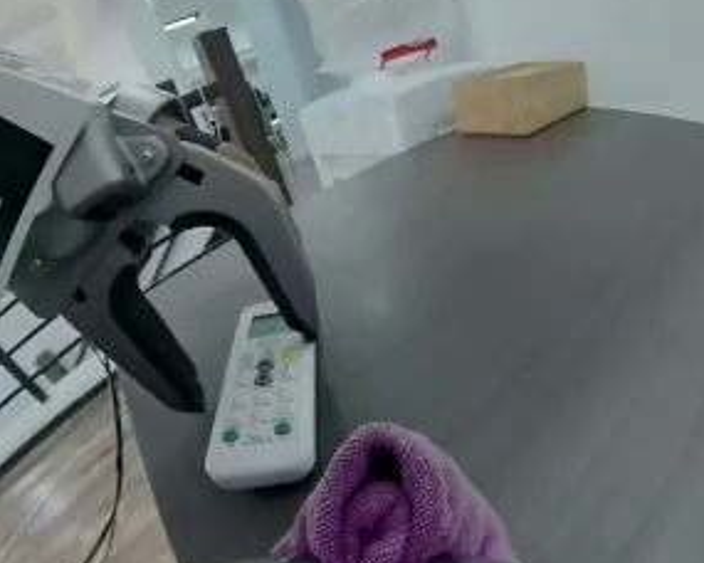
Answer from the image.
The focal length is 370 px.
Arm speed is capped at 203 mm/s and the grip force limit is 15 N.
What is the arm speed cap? The arm speed is capped at 203 mm/s.
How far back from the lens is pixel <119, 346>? 16.6 cm
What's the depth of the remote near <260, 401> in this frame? 17.0 cm
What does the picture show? A grey two-fingered gripper reaches down over a white remote control on a dark table, with a purple cloth in front and a wooden block and a translucent box with a red handle behind.
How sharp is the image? Somewhat soft and blurry
